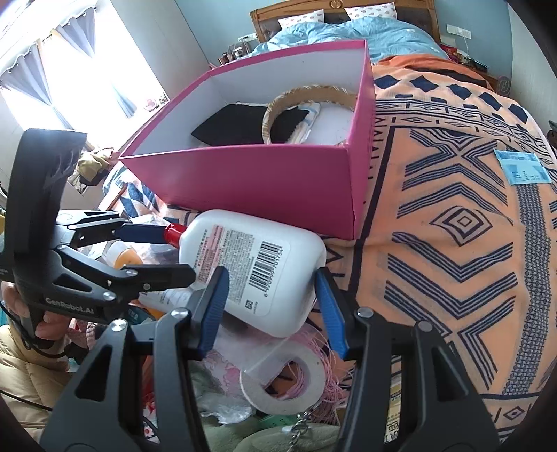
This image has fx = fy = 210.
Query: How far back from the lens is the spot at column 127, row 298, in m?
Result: 0.099 m.
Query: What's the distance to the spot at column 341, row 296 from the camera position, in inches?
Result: 3.5 in.
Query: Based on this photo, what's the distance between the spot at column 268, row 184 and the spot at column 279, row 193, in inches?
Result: 0.5 in.
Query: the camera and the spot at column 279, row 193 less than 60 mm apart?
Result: No.
